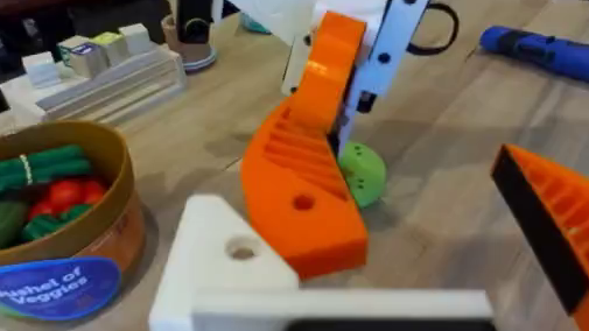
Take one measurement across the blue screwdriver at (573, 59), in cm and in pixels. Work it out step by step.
True size ≈ 4.3 cm
Edges: (570, 75), (577, 42)
Size in pixels = √((577 - 570)² + (75 - 42)²) = 34 px
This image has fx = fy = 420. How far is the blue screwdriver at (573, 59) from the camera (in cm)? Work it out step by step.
Distance = focal length · true size / size in pixels = 420 · 4.3 / 34 = 53.1 cm
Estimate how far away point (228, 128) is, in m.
0.502
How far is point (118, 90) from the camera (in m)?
0.522
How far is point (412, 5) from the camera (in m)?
0.233
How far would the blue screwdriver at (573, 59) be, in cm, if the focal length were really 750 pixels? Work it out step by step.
Distance = focal length · true size / size in pixels = 750 · 4.3 / 34 = 94.9 cm
